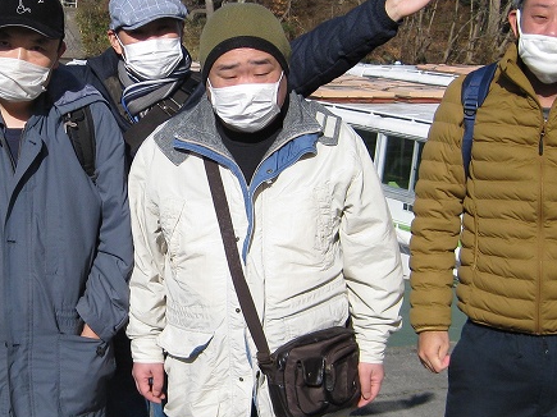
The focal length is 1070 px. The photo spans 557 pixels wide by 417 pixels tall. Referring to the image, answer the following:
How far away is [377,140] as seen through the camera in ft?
40.3

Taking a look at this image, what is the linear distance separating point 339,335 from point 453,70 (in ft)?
53.5

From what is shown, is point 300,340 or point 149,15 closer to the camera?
point 300,340

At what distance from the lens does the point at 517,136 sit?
3118 mm

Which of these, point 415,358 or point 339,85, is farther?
point 339,85

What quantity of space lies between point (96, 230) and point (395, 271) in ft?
2.99

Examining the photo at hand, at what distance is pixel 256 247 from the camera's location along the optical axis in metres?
3.09

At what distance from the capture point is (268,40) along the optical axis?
311cm

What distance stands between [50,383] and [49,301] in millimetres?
243

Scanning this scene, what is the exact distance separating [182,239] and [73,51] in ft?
116

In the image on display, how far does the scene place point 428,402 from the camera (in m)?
5.97

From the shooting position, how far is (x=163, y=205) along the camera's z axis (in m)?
3.15

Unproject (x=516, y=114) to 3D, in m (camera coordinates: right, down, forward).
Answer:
(0.67, -0.27, 3.13)

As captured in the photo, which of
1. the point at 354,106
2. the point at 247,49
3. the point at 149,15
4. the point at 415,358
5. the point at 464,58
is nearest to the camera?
the point at 247,49

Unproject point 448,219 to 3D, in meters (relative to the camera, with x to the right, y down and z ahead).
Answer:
(0.49, 0.03, 3.21)

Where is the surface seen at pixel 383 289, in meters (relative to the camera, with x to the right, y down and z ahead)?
(0.30, 0.24, 3.20)

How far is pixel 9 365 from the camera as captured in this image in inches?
123

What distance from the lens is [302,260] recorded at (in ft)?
10.2

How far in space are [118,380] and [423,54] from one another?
3939 cm

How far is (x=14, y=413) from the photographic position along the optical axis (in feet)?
10.2

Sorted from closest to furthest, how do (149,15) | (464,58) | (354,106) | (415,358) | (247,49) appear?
(247,49)
(149,15)
(415,358)
(354,106)
(464,58)

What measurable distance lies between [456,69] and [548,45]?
53.6 feet

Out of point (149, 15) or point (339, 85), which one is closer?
point (149, 15)
